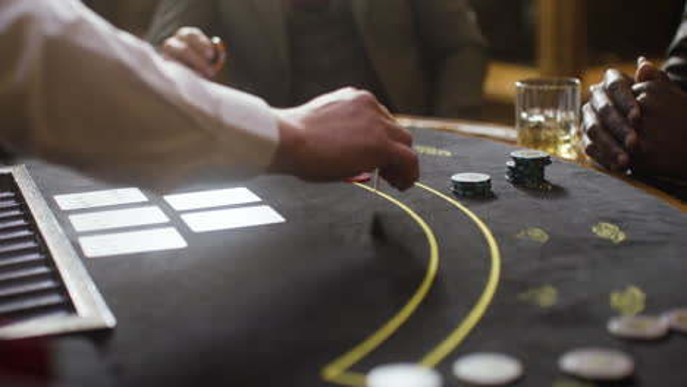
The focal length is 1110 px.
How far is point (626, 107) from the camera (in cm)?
106.2
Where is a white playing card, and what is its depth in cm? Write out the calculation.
Location: (131, 242)
Edges: (81, 247), (182, 238)
Apparent size = sqrt((182 - 81)**2 + (247 - 238)**2) = 101 px
Real size ~ 7.9 cm
Depth = focal length * real size / apparent size = 1110 * 7.9 / 101 = 86.8 cm
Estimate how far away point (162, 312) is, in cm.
73.4
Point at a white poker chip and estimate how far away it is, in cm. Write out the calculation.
Location: (596, 364)
Edges: (558, 361), (633, 367)
Apparent size = sqrt((633 - 558)**2 + (367 - 361)**2) = 75 px
Real size ~ 4.4 cm
Depth = focal length * real size / apparent size = 1110 * 4.4 / 75 = 65.1 cm
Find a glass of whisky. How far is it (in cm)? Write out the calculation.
Location: (548, 115)
Edges: (539, 78), (560, 156)
Apparent size = sqrt((560 - 539)**2 + (156 - 78)**2) = 81 px
Real size ~ 8.3 cm
Depth = focal length * real size / apparent size = 1110 * 8.3 / 81 = 113.7 cm
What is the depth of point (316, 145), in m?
0.80
